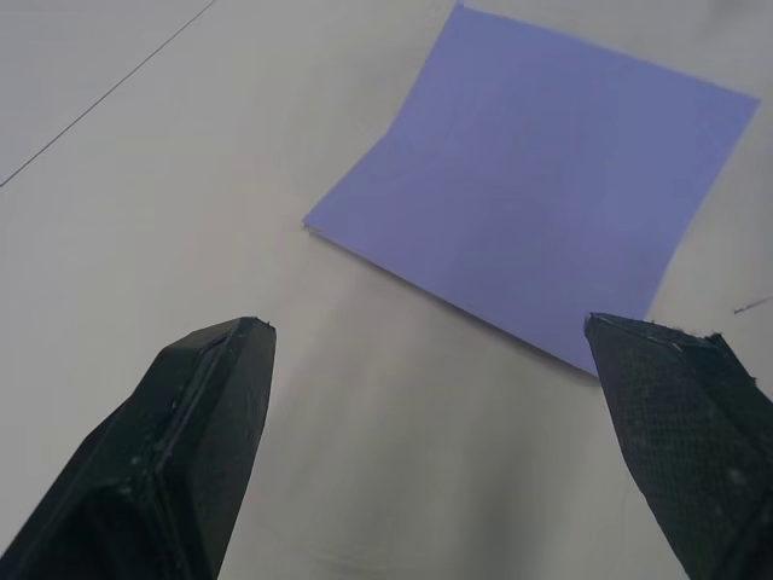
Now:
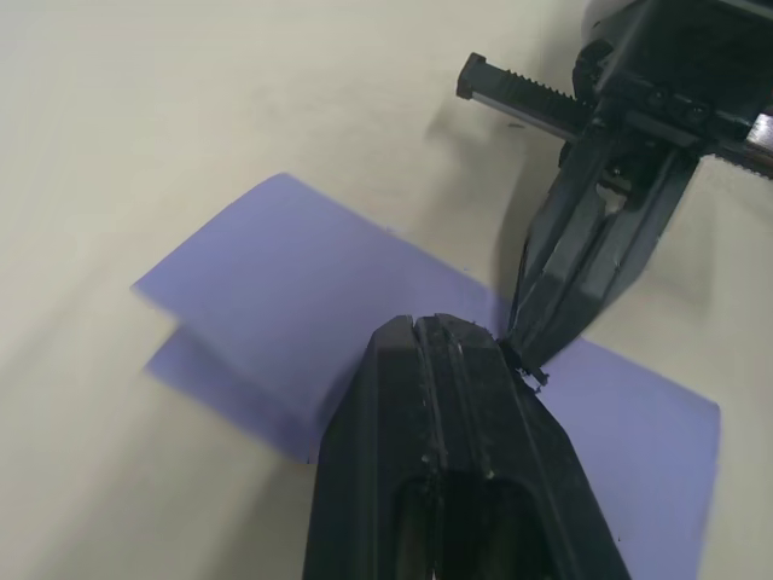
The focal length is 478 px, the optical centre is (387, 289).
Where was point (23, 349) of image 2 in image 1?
[254, 236]
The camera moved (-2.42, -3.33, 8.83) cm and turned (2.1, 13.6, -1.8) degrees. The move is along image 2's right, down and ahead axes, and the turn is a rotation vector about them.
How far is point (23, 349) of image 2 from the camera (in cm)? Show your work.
In image 1: (254, 236)
Lens distortion: small
Corrected for the turn = (254, 236) rotated by (-2.1, -13.6, 1.8) degrees = (123, 243)
Shift in y = 243 − 349 = -106 px
Pixels from centre = 243 − 289 = -46 px
Depth = (focal length × move down − pixels from centre × move ahead) / shift = (478 × (-3.33) − (-46) × 8.83) / (-106) = (-1591.74 − (-406.18)) / (-106) = -1185.56 / (-106) = 11.2 cm
